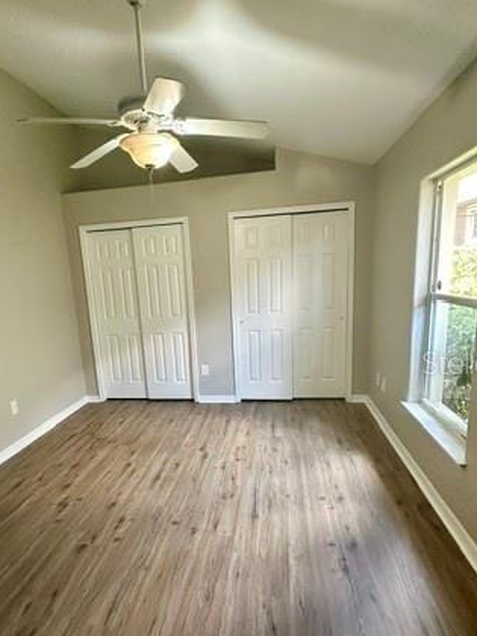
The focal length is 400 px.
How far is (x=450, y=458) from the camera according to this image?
2.12 meters

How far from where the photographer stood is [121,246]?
4.20 meters

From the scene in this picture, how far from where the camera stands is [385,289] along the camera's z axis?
3497 mm

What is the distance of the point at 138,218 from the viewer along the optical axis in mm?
4127

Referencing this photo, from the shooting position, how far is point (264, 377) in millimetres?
4235

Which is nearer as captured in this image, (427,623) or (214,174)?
(427,623)

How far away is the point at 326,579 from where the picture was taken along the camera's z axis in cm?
173

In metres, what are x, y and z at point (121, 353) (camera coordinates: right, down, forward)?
(-1.33, 0.42, 4.33)

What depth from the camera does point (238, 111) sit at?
3.31 metres

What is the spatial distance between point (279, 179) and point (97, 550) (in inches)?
137

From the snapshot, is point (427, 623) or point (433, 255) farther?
point (433, 255)

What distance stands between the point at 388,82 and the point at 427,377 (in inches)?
70.1

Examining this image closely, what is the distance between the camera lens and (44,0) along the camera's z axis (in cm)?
232

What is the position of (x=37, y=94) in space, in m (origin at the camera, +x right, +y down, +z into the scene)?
(-1.89, -2.04, 3.76)

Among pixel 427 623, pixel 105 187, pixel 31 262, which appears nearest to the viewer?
pixel 427 623

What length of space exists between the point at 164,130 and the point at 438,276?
1.85 m

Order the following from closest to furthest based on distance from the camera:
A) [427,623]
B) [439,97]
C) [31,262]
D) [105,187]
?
1. [427,623]
2. [439,97]
3. [31,262]
4. [105,187]

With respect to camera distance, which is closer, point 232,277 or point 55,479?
point 55,479

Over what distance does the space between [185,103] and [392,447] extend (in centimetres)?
319

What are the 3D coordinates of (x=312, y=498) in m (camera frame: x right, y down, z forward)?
(0.45, 1.13, 2.38)

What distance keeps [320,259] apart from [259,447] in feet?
6.46

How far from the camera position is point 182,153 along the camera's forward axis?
2549 millimetres

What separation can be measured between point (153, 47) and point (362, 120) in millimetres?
1445
